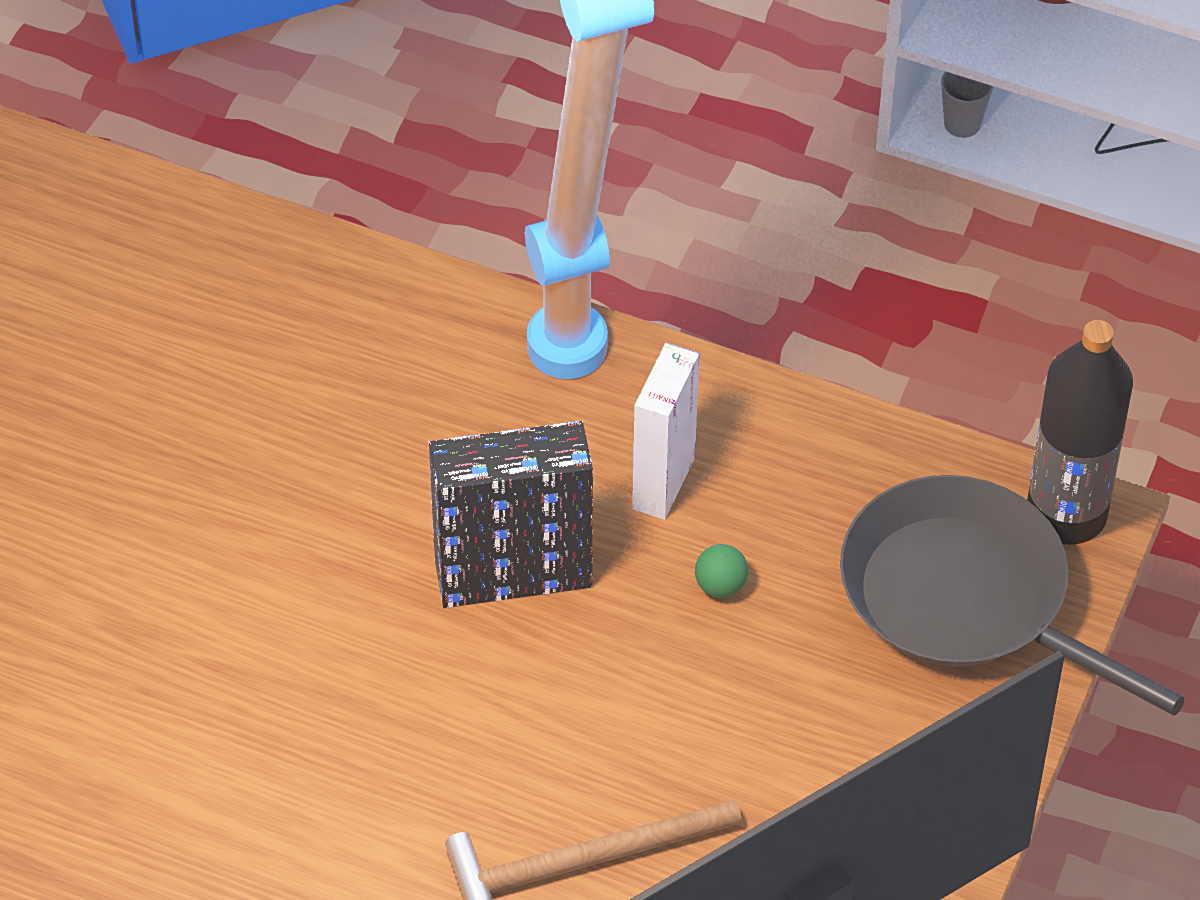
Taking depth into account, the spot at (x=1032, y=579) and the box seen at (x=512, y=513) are 1.9 ft apart.
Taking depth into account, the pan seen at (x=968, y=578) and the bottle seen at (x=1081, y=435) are 0.7 ft apart.
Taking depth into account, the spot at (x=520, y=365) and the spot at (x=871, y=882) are 2.8 ft apart.
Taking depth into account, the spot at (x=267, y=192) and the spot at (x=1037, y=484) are 5.0 ft apart.
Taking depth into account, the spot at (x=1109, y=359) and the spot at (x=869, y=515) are 1.1 ft apart.
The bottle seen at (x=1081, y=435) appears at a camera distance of 12.9 ft.
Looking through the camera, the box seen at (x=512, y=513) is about 12.8 ft away.
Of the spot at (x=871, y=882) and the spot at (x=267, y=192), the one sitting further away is the spot at (x=267, y=192).
